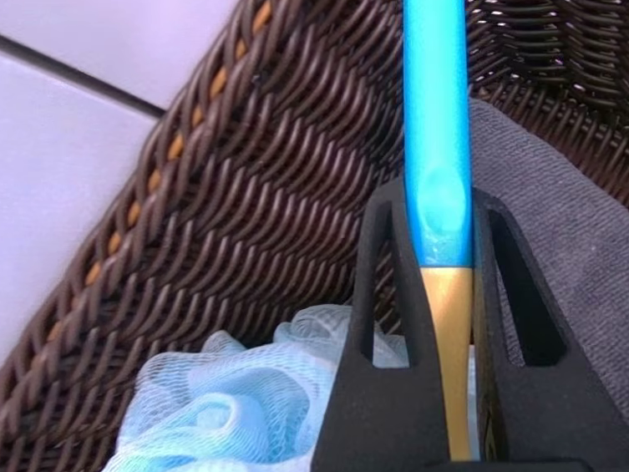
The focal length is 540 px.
Answer this for the image: the spot at (402, 418) closer to the camera than the spot at (292, 469)? Reply YES or NO.
YES.
Find the real distance, not the image one, between the spot at (97, 257) and the spoon at (437, 125).
It comes to 10.1 cm.
In this image, which is closer: the spot at (415, 432) or the spoon at (437, 125)?
Going with the spot at (415, 432).
Is it the spot at (397, 203) or the spot at (200, 67) that's farther from the camera?
The spot at (200, 67) is deeper.
What's the distance to the spot at (246, 231) from the camera position?
I'd estimate 17.4 cm.
Let me know the depth of the spot at (97, 257).
15.6 cm, roughly.
Could you tell me how far apart the spot at (246, 231) and the spot at (292, 469) really are?
The distance is about 8.5 cm.
